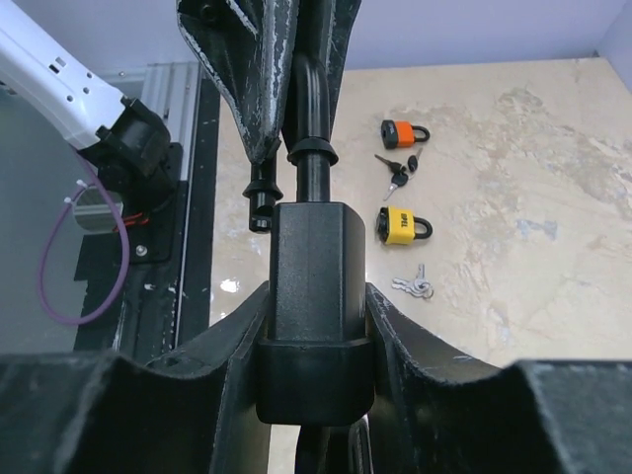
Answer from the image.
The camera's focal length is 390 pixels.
Which is at a greater distance from the camera, the point at [224, 383] or the point at [507, 149]?
Answer:
The point at [507, 149].
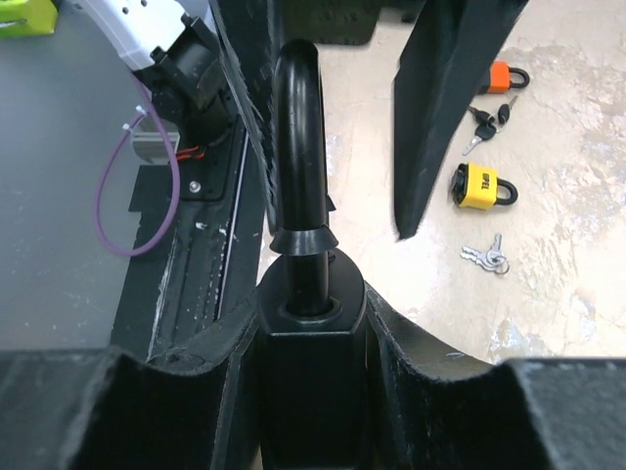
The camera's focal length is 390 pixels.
Which is at a greater distance from the camera, the point at [218, 279] or the point at [514, 35]?
Answer:
The point at [514, 35].
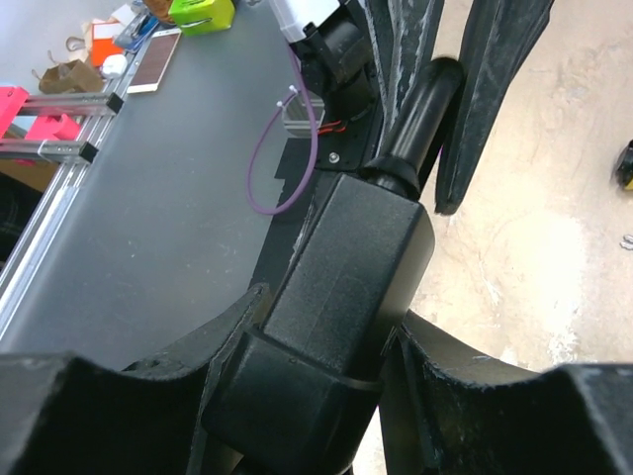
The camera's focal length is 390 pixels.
Which is at a greater distance from the camera, the point at [33, 264] or the point at [332, 333]?
Answer:
The point at [33, 264].
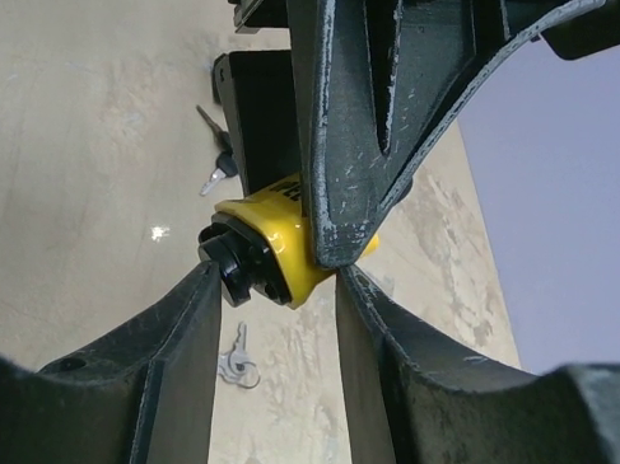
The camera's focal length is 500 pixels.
Which is at a greater distance from the camera, the point at [57, 370] or the point at [269, 80]?
Answer:
The point at [269, 80].
